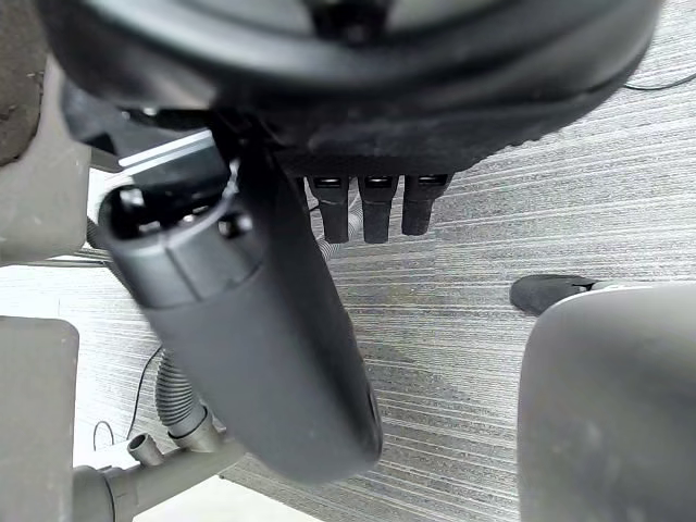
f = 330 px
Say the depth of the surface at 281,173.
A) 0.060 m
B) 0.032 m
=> A
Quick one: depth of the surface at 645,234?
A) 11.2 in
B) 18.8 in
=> B
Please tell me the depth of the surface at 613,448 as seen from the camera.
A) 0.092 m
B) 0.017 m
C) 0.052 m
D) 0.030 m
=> A
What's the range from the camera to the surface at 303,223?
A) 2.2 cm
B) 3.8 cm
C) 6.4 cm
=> C
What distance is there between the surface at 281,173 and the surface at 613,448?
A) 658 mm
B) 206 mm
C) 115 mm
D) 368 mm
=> C
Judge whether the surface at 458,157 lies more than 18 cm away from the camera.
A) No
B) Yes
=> A
